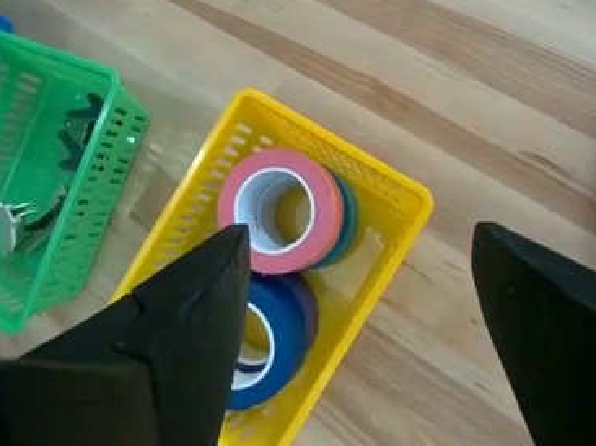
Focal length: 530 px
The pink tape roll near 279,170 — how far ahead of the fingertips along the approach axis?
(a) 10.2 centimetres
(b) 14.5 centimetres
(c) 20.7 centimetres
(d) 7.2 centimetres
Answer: b
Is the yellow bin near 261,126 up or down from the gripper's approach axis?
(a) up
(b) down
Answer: b
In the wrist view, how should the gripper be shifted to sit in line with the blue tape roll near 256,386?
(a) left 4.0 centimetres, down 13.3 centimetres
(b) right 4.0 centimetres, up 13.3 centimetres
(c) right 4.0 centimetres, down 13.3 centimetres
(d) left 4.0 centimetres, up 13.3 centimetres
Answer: a
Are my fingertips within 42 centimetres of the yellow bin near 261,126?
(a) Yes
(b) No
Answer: a
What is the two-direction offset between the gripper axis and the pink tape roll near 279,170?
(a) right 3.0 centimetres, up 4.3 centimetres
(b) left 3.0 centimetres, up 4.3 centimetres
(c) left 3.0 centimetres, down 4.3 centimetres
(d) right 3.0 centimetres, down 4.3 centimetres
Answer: c
